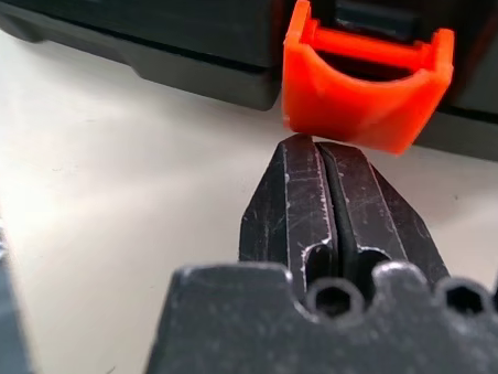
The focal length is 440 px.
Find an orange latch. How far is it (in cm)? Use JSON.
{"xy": [368, 86], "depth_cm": 7.0}
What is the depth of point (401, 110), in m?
0.074
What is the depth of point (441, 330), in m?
0.045
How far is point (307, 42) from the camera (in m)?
0.076
